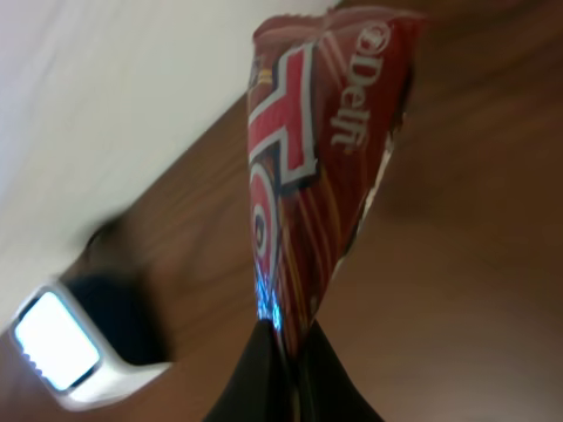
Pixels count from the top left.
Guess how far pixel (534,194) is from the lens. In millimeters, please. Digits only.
213
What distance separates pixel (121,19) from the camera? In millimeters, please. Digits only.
211
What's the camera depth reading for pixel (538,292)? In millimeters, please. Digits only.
211
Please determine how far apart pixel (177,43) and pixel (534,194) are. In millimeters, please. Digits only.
232
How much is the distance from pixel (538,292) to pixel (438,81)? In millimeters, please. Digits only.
138
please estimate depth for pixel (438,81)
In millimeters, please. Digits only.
240
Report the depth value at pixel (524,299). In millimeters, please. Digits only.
215
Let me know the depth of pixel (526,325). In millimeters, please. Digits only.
214
